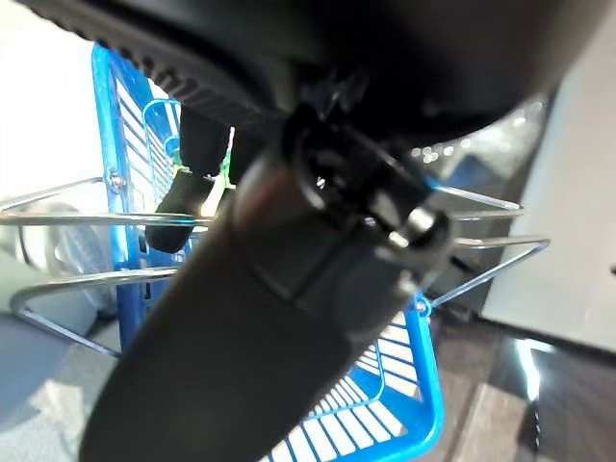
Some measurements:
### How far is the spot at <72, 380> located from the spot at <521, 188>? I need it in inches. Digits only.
29.9

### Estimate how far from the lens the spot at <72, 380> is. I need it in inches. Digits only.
14.8

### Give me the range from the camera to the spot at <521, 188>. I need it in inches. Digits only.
20.5

